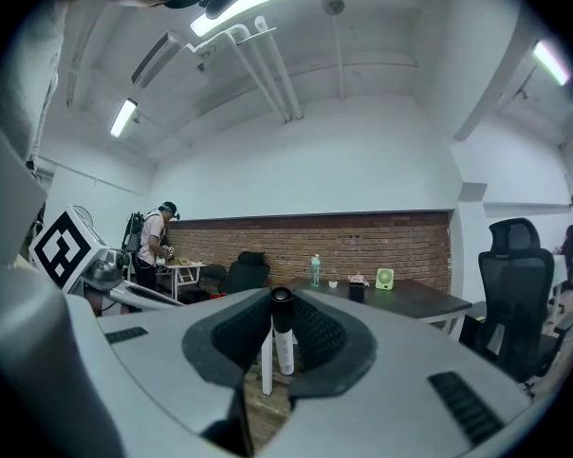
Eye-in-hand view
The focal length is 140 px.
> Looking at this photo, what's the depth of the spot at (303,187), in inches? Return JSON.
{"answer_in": 59.4}
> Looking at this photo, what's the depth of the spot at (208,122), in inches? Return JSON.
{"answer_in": 80.1}
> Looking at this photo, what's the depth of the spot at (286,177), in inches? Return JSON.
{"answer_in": 62.9}
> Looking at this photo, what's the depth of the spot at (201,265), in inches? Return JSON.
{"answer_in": 75.2}
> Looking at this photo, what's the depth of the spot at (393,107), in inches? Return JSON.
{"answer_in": 49.0}
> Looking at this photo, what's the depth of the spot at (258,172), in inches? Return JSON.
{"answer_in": 68.8}
